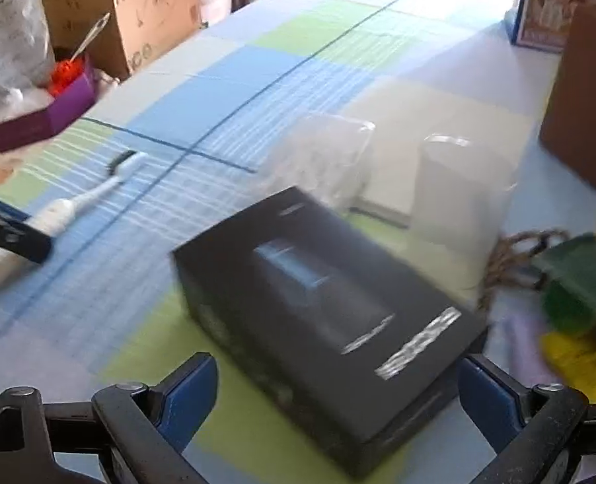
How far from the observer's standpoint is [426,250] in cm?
27.7

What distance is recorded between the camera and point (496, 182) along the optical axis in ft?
0.744

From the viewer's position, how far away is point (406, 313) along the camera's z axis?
7.57 inches

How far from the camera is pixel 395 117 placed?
37.5cm

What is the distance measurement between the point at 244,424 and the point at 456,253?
151mm

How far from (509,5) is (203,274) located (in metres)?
0.593

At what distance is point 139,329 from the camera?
0.242 metres

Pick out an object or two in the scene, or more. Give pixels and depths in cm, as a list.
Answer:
- black product box (327,315): 19.4 cm
- toothbrush (88,199): 31.0 cm

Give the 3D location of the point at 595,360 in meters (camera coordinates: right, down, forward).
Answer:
(0.136, 0.055, 0.194)

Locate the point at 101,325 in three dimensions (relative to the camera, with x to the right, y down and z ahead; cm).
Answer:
(-10.4, 4.4, 24.3)

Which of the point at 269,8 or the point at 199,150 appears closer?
the point at 199,150

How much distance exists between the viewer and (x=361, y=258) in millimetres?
211

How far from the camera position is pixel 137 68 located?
1.065 m

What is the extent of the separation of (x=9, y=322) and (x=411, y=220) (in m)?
0.235

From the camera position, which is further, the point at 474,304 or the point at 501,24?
the point at 501,24

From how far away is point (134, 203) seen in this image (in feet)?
1.018

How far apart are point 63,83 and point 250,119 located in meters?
0.724

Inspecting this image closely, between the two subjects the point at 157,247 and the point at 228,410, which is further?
the point at 157,247
